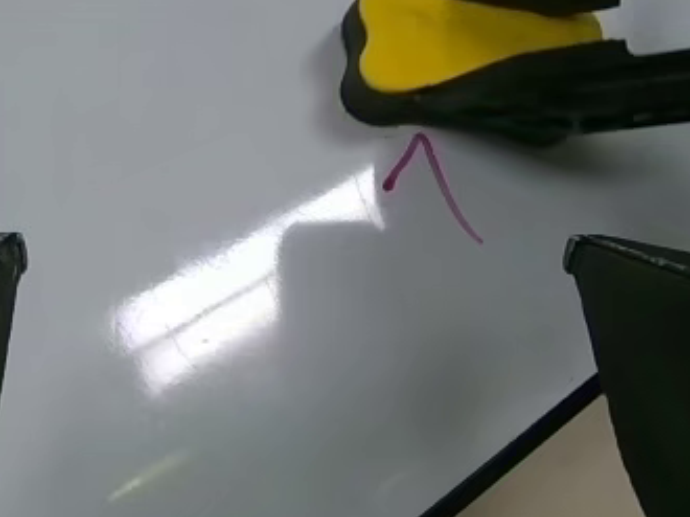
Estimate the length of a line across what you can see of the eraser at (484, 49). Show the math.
True size ~ 3.3 cm
Opposite edges: (474, 127), (490, 7)
Size in the image = sqrt((490 - 474)**2 + (127 - 7)**2) = 121 px
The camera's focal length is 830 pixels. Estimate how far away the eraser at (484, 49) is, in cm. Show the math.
Depth = focal length * true size / size in the image = 830 * 3.3 / 121 = 22.6 cm
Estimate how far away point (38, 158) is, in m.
0.19
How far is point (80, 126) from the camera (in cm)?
19.7
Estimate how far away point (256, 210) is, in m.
0.20
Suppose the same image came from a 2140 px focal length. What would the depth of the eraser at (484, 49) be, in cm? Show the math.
Depth = focal length * true size / size in the image = 2140 * 3.3 / 121 = 58.4 cm
